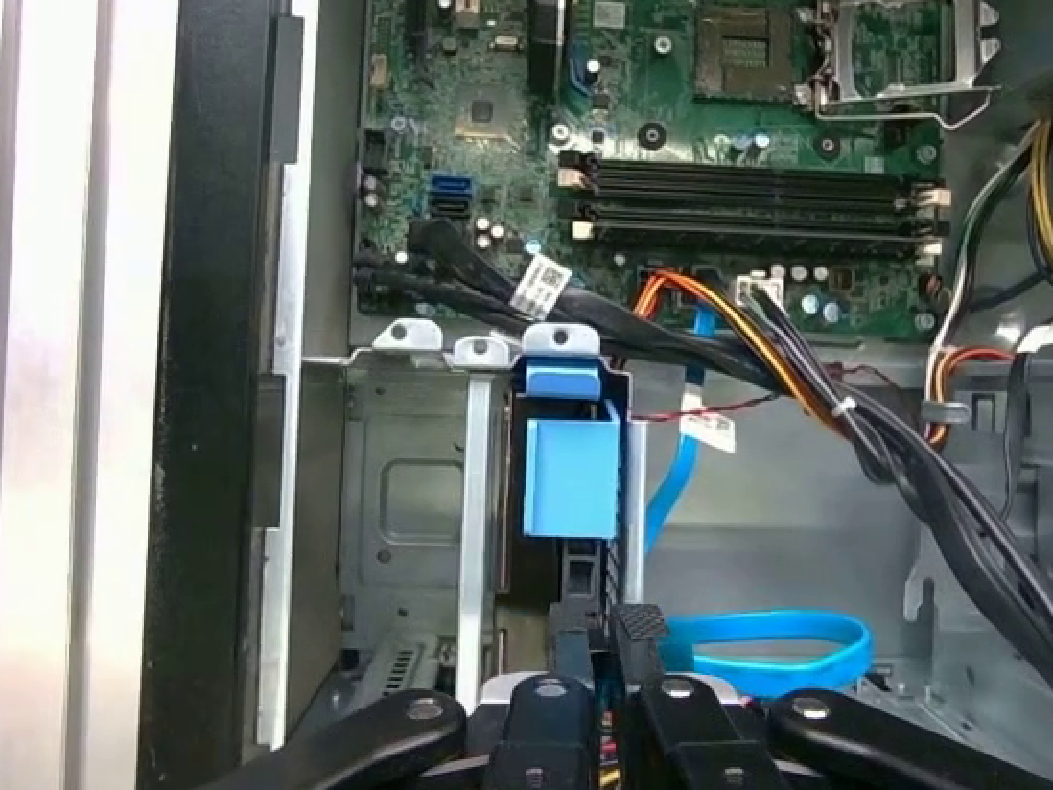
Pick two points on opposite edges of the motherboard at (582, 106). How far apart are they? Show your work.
Physical span ≈ 22.4 cm
Endpoints: (365, 105), (906, 109)
Span in pixels = √((906 - 365)² + (109 - 105)²) = 541 px
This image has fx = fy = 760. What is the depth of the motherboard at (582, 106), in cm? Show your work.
Depth = focal length · physical span / span in pixels = 760 · 22.4 / 541 = 31.5 cm
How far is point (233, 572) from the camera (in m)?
0.151
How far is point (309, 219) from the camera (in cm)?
16.3
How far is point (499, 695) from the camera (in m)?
0.117
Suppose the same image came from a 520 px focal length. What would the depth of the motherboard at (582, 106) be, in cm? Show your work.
Depth = focal length · physical span / span in pixels = 520 · 22.4 / 541 = 21.5 cm
